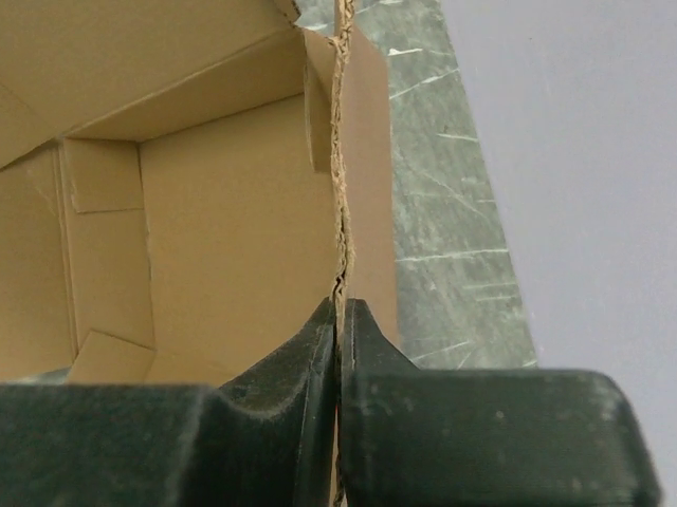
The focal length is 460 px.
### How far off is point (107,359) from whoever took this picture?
372 millimeters

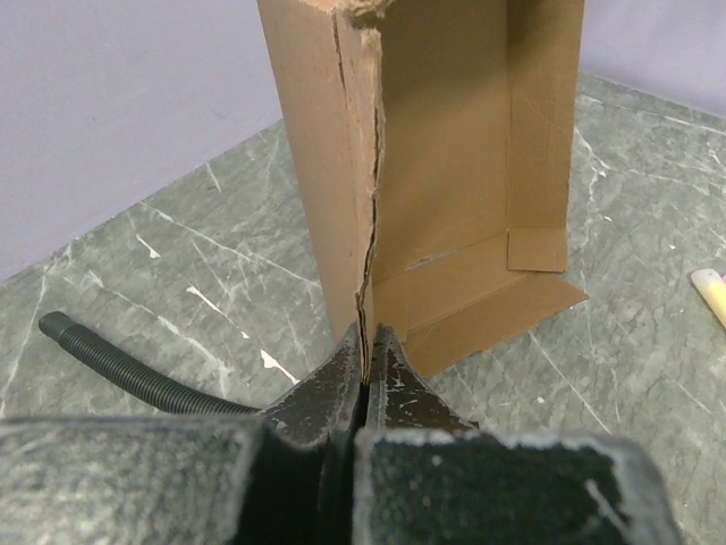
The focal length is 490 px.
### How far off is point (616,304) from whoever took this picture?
426 millimeters

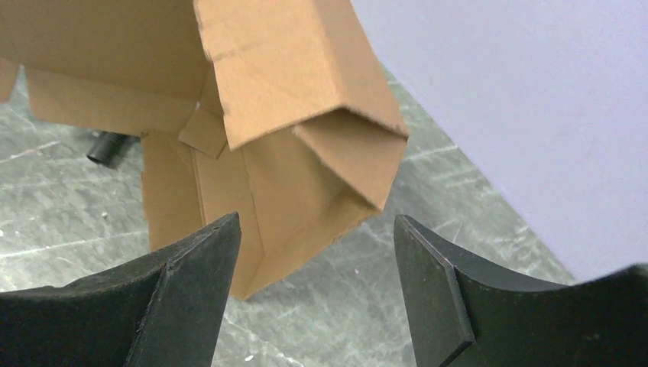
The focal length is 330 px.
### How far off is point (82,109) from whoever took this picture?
379 millimeters

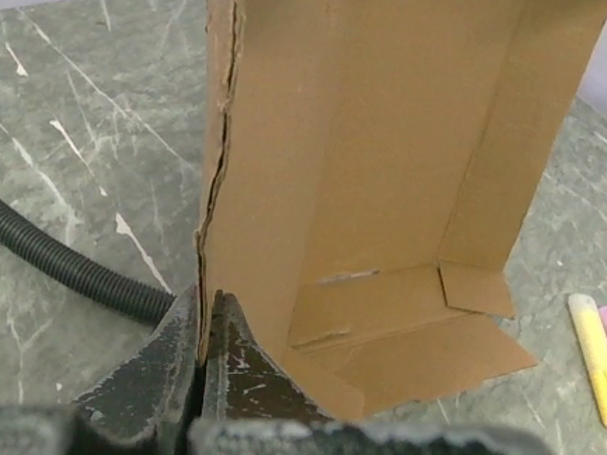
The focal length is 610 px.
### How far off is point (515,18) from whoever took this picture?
401 millimeters

